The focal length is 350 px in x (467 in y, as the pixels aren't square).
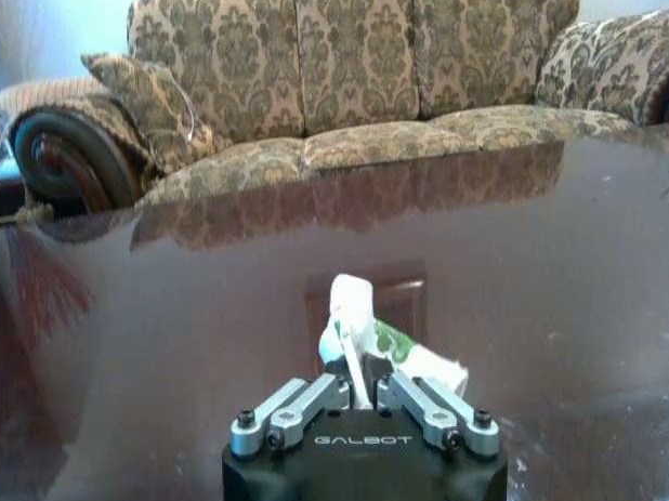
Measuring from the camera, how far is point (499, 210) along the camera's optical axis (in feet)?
1.527

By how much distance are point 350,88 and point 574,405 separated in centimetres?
149.3

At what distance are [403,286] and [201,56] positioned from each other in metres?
1.497

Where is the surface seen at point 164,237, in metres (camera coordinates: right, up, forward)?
(-0.265, 0.015, 0.546)

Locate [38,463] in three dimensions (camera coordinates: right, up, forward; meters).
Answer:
(-0.184, -0.099, 0.215)

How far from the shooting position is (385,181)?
0.642 metres

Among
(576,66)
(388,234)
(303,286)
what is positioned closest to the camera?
(303,286)

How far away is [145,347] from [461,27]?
5.391ft

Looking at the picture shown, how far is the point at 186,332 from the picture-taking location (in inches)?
12.38

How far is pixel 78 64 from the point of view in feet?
5.841

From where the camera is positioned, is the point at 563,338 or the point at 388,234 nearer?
the point at 563,338

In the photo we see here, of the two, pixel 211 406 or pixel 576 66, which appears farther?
pixel 576 66

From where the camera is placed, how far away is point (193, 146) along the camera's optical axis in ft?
4.189

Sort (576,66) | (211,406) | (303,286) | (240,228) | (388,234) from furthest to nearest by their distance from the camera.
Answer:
1. (576,66)
2. (240,228)
3. (388,234)
4. (303,286)
5. (211,406)

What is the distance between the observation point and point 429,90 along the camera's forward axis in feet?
5.177

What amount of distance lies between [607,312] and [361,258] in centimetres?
22.4

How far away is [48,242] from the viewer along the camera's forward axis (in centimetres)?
60.1

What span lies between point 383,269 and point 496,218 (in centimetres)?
17.6

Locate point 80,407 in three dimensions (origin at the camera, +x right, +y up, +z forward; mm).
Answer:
(-185, -86, 253)

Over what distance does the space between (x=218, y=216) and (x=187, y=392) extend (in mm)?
382

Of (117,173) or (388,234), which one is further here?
(117,173)

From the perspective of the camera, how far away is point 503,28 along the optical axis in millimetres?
1548

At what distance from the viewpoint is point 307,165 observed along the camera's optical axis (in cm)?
110.7
